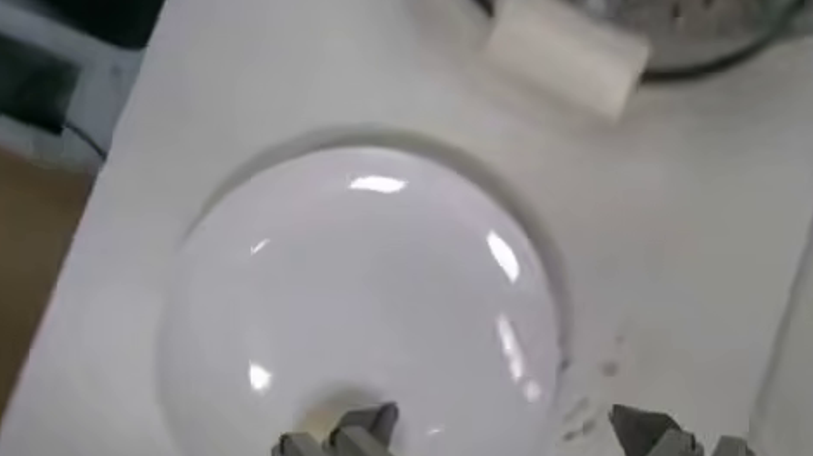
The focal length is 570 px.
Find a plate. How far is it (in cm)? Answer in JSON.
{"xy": [369, 289], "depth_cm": 44.6}
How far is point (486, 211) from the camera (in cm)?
45.1
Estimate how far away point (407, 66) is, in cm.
45.2
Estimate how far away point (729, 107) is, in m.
0.50
